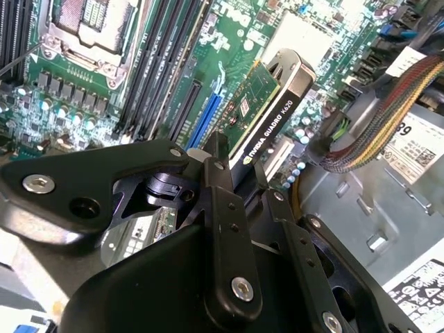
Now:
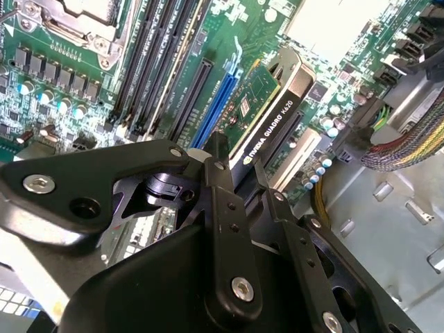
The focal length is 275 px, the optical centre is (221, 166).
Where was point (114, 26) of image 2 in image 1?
[120, 54]
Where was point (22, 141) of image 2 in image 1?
[41, 148]
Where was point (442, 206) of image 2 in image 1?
[379, 200]
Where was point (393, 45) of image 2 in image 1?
[351, 68]
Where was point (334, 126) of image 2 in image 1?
[305, 135]
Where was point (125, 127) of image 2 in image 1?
[129, 136]
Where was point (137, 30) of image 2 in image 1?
[138, 57]
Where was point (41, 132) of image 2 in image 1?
[57, 140]
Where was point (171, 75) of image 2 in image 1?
[167, 94]
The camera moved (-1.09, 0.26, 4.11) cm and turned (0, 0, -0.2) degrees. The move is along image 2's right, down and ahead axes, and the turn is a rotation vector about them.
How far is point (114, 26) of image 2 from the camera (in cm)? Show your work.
In image 1: (120, 54)
Lens distortion: small
Corrected for the turn = (120, 54) rotated by (0, 0, 0.2) degrees = (120, 54)
Shift in y = 54 − 26 = 28 px
Pixels from centre = 54 − 166 = -112 px
Depth = (focal length × move down − pixels from centre × move ahead) ÷ shift = (275 × 0.26 − (-112) × 4.11) ÷ 28 = (71.5 − (-460.32)) ÷ 28 = 531.82 ÷ 28 = 19.0 cm
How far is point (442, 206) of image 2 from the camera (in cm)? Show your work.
In image 1: (379, 200)
Lens distortion: small
Corrected for the turn = (379, 200) rotated by (0, 0, 0.2) degrees = (379, 201)
Shift in x = 379 − 442 = -63 px
Pixels from centre = 379 − 221 = 158 px
Depth = (focal length × move right − pixels from centre × move ahead) ÷ shift = (275 × (-1.09) − 158 × 4.11) ÷ (-63) = (-299.75 − 649.38) ÷ (-63) = -949.13 ÷ (-63) = 15.1 cm
